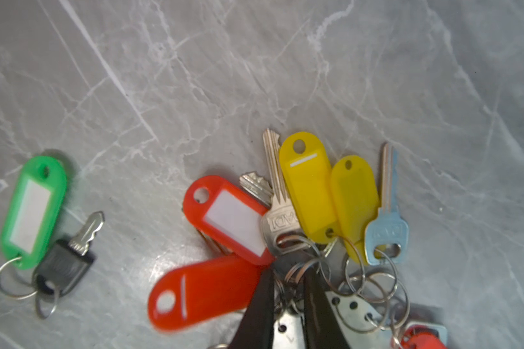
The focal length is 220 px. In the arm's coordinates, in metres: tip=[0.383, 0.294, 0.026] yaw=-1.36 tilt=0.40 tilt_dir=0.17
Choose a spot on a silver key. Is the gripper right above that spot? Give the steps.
Silver key: at (282, 225)
Going straight down, the gripper lands at: (286, 265)
Offset right in the image ≈ -0.002 m
Offset up in the image ≈ 0.020 m
Image right, in the arm's axes = (cos(yaw), sin(yaw)) = (cos(-1.36), sin(-1.36)) = (0.209, -0.978)
Image up, in the arm's axes = (-sin(yaw), cos(yaw)) = (0.978, 0.209)
Move = offset right × image right + offset up × image up = -0.002 × (0.209, -0.978) + 0.020 × (0.978, 0.209) = (0.019, 0.006) m
New position = tip + move = (0.383, 0.294) + (0.019, 0.006) = (0.402, 0.300) m
Distance to move = √(0.019² + 0.006²) = 0.01992 m
Lined up (within 0.02 m)? 0.01992 < 0.02, so yes
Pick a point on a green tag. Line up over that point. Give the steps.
Green tag: at (31, 212)
Going straight down, the gripper lands at: (286, 265)
Offset right in the image ≈ -0.111 m
Offset up in the image ≈ 0.027 m
Image right, in the arm's axes = (cos(yaw), sin(yaw)) = (cos(-1.36), sin(-1.36)) = (0.209, -0.978)
Image up, in the arm's axes = (-sin(yaw), cos(yaw)) = (0.978, 0.209)
Move = offset right × image right + offset up × image up = -0.111 × (0.209, -0.978) + 0.027 × (0.978, 0.209) = (0.003, 0.114) m
New position = tip + move = (0.383, 0.294) + (0.003, 0.114) = (0.386, 0.408) m
Distance to move = √(0.003² + 0.114²) = 0.114 m
Already lined up (within 0.02 m)? 0.114 ≥ 0.02, so no
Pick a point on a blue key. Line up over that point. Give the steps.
Blue key: at (386, 234)
Going straight down, the gripper lands at: (286, 265)
Offset right in the image ≈ 0.049 m
Offset up in the image ≈ 0.014 m
Image right, in the arm's axes = (cos(yaw), sin(yaw)) = (cos(-1.36), sin(-1.36)) = (0.209, -0.978)
Image up, in the arm's axes = (-sin(yaw), cos(yaw)) = (0.978, 0.209)
Move = offset right × image right + offset up × image up = 0.049 × (0.209, -0.978) + 0.014 × (0.978, 0.209) = (0.024, -0.045) m
New position = tip + move = (0.383, 0.294) + (0.024, -0.045) = (0.407, 0.249) m
Distance to move = √(0.024² + (-0.045)²) = 0.051 m
Already lined up (within 0.02 m)? 0.051 ≥ 0.02, so no
